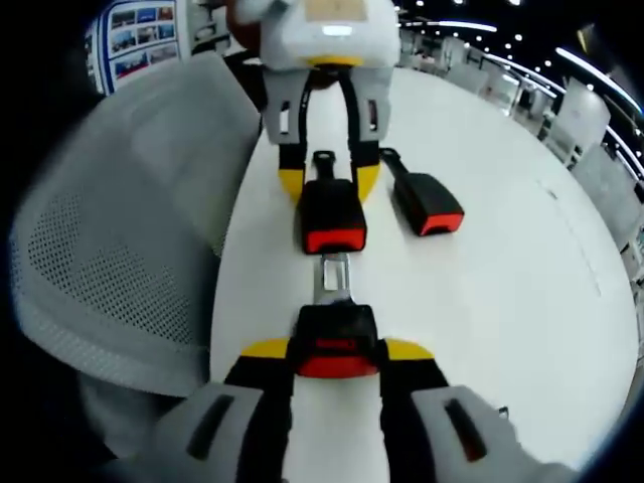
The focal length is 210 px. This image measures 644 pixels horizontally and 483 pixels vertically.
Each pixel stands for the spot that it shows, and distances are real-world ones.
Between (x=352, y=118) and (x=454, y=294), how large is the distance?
0.543ft

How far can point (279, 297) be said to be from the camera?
154 mm

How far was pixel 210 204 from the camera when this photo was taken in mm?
209

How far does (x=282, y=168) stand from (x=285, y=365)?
0.142 meters

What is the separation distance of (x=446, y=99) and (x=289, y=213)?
81.4 cm

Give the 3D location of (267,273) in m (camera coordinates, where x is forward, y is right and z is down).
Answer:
(0.165, -0.050, 0.022)

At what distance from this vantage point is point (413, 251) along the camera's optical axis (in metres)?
0.179

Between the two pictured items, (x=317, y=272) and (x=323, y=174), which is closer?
(x=317, y=272)

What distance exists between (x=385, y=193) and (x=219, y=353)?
218 millimetres

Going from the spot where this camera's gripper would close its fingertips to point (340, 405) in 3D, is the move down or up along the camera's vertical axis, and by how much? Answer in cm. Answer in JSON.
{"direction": "down", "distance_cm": 4.1}

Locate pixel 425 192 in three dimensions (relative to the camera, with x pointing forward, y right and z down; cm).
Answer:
(18.1, 8.9, -5.0)

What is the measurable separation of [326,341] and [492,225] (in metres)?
0.232

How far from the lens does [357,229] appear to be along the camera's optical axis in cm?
15.8

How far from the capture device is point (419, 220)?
0.573 feet

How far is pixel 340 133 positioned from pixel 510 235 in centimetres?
29.0

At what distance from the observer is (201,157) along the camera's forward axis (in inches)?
7.87

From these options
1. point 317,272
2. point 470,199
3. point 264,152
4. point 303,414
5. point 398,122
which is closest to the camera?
point 303,414

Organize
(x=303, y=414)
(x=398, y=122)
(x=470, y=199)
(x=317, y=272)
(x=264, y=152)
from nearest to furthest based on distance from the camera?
(x=303, y=414), (x=317, y=272), (x=470, y=199), (x=264, y=152), (x=398, y=122)

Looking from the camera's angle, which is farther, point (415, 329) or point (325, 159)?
point (325, 159)

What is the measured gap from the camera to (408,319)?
5.69 inches

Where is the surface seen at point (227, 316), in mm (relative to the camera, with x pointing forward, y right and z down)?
(143, -78, 53)

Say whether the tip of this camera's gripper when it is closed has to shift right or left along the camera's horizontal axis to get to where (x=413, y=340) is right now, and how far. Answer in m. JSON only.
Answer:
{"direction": "right", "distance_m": 0.056}

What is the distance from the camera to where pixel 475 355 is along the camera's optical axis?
123mm

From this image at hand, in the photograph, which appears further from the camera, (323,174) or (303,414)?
(323,174)

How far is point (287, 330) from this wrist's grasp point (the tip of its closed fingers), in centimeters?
3.7

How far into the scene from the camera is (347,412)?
107 millimetres

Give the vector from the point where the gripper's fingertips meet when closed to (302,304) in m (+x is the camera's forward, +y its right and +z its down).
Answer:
(0.026, -0.024, -0.019)
